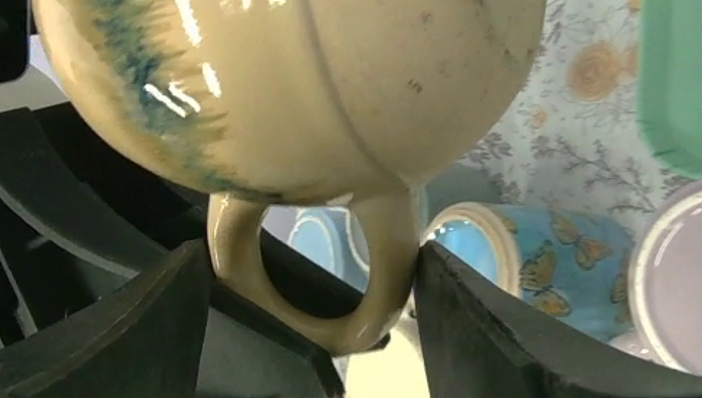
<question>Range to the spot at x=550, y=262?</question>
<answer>34.6 cm</answer>
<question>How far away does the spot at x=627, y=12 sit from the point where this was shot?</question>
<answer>41.1 cm</answer>
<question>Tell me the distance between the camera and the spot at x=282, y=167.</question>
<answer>10.9 cm</answer>
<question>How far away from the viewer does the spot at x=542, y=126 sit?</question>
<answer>46.4 cm</answer>
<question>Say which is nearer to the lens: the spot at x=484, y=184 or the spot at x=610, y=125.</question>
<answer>the spot at x=610, y=125</answer>
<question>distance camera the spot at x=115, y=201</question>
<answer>19.8 cm</answer>
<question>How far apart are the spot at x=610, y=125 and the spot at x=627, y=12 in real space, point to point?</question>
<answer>7.4 cm</answer>
